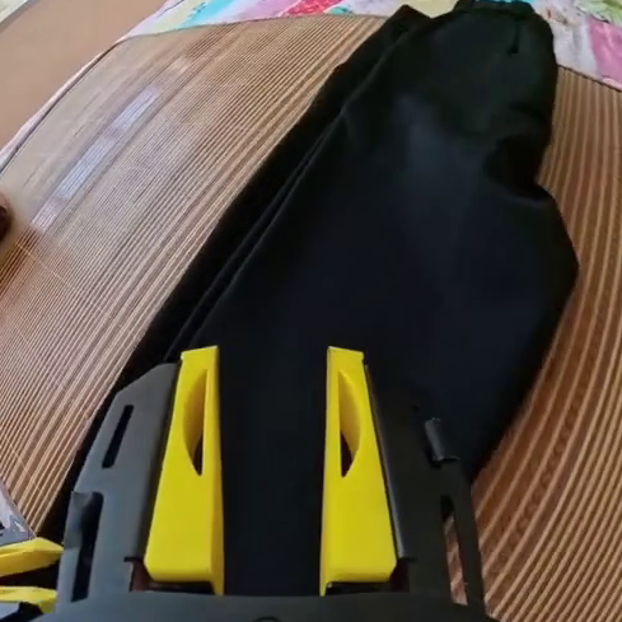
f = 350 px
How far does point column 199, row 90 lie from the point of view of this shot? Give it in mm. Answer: 433
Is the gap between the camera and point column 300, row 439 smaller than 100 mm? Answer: No
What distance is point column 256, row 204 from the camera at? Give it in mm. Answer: 311
